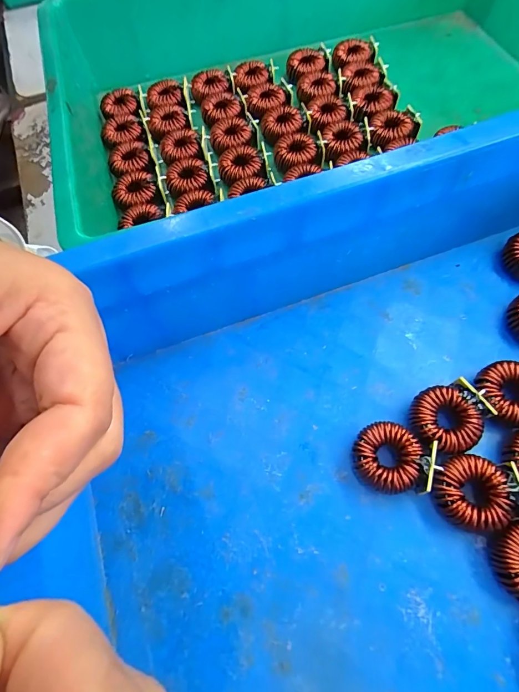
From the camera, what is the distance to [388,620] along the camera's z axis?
0.178m

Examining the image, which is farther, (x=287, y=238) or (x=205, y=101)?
(x=205, y=101)

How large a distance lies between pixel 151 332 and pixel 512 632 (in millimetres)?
235

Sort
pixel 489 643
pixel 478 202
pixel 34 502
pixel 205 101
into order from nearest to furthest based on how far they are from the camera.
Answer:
pixel 34 502 < pixel 489 643 < pixel 478 202 < pixel 205 101

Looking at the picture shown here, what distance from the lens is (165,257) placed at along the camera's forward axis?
0.175m

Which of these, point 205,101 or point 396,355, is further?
point 205,101

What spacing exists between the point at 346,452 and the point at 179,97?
1.105 feet

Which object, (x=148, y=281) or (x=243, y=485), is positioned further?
(x=243, y=485)

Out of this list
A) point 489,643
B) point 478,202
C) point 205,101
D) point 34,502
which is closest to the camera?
point 34,502

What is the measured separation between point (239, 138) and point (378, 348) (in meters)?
0.210

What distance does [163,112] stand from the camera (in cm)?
33.0

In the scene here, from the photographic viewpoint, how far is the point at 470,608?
178 mm

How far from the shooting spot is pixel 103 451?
0.114 meters

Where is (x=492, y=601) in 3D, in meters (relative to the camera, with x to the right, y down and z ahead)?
(0.113, 0.124, 0.179)

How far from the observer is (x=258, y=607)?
0.184 m

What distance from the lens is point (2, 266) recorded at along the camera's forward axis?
11.1cm

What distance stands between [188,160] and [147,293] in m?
0.165

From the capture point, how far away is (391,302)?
253 millimetres

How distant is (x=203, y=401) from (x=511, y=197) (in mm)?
229

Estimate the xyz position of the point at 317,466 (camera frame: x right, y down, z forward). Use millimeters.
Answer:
(33, 69, 211)

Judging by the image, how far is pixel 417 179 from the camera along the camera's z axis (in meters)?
0.187

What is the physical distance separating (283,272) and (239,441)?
4.03 inches

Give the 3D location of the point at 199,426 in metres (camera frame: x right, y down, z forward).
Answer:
(-0.036, 0.048, 0.224)
